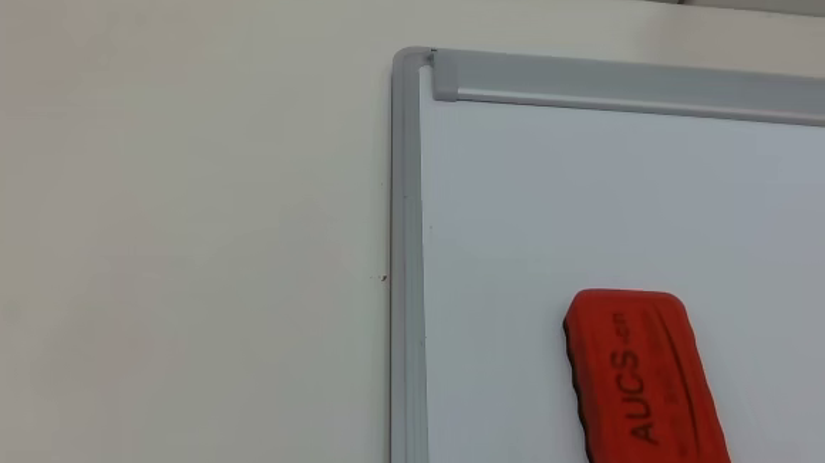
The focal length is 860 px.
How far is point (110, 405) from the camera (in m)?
0.405
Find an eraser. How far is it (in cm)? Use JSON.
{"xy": [656, 445], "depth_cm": 40.2}
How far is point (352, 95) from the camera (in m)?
0.559
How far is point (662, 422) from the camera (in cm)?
40.9
